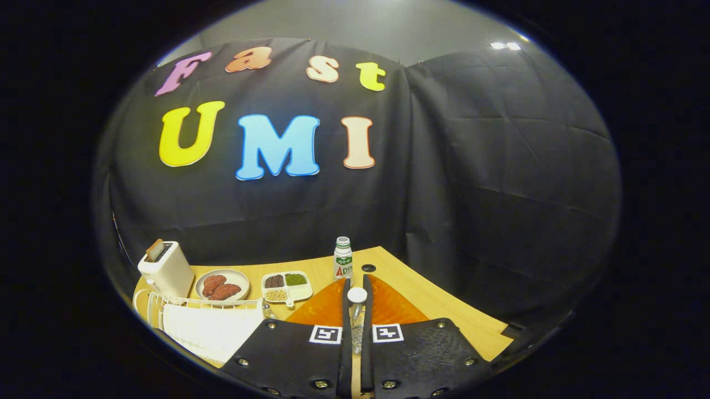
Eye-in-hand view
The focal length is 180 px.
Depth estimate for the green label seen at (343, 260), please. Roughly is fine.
47 centimeters
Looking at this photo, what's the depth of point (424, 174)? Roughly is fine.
91 centimeters
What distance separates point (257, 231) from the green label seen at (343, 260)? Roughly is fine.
43 centimeters
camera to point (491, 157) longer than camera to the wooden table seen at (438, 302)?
yes
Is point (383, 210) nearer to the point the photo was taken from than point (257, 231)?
no
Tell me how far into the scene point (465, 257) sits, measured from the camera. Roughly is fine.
74 centimeters
